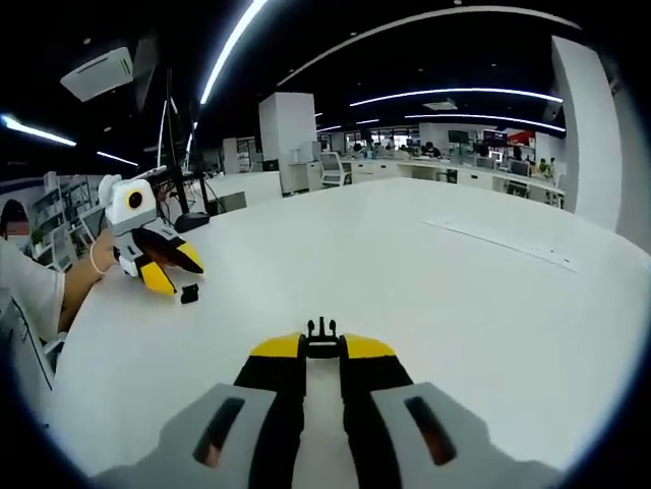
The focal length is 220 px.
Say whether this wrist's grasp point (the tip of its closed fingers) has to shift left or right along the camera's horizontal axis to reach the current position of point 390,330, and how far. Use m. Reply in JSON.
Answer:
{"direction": "right", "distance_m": 0.036}

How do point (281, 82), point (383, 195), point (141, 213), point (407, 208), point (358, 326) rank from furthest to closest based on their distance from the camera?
point (281, 82)
point (383, 195)
point (407, 208)
point (141, 213)
point (358, 326)

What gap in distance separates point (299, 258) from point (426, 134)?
19.250 feet

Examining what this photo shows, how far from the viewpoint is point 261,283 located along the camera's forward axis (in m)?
0.213

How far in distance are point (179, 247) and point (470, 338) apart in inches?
12.25

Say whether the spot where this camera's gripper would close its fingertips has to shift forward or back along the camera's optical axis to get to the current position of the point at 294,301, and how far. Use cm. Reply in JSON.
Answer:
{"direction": "forward", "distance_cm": 5.6}

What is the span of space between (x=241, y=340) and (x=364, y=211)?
0.353 metres

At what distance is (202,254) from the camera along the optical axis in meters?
0.298

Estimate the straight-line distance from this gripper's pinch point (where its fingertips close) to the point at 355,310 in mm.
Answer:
40

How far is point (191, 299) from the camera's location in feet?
0.598

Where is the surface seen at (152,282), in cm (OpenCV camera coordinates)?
(-18.3, 4.1, 17.1)

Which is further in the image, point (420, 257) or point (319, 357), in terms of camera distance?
point (420, 257)

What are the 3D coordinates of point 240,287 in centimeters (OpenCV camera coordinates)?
(-8.7, 4.5, 20.8)

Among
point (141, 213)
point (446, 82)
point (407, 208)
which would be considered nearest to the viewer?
point (141, 213)

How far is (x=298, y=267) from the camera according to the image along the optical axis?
0.240 meters

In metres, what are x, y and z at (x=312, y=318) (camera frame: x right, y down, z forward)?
(-0.010, 0.058, 0.162)

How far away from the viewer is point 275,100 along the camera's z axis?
4.349 m

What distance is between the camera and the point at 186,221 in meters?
0.440

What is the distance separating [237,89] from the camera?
142.38 inches

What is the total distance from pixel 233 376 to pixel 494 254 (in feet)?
1.011

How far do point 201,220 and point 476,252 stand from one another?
0.555 metres

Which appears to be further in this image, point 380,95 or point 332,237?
point 380,95

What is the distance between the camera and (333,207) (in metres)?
0.483

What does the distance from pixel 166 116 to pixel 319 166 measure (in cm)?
341.1

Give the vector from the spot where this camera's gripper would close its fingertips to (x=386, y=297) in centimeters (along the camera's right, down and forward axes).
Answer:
(4.1, -0.9, 4.9)

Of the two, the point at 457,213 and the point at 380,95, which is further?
the point at 380,95

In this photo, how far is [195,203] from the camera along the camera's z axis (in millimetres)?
1705
